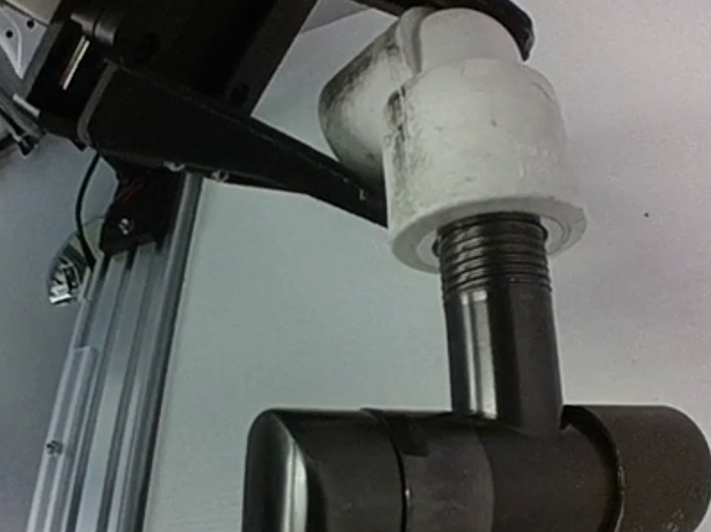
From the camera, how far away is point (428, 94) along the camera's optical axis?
10.7 centimetres

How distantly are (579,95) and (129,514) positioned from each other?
41.9cm

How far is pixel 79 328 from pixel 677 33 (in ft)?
1.75

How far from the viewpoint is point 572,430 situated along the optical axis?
0.10m

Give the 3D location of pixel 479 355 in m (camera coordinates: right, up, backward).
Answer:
(0.020, -0.014, -0.097)

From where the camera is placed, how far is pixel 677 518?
0.321 ft

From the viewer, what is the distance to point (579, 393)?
0.976 ft

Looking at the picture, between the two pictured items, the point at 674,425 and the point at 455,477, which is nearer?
the point at 455,477

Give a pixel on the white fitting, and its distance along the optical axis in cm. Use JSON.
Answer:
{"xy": [466, 137], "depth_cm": 10.2}

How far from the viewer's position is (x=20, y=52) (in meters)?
0.43

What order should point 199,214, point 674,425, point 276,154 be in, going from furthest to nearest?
point 199,214, point 276,154, point 674,425

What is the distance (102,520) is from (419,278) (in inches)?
10.03

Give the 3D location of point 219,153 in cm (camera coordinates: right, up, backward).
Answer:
(-2.9, 2.5, -13.1)

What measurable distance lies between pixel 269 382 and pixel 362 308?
0.242ft

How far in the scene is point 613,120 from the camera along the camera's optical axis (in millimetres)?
392

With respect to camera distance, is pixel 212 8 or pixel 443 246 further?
pixel 212 8

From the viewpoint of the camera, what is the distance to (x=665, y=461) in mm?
97

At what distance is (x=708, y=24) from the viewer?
1.341 feet
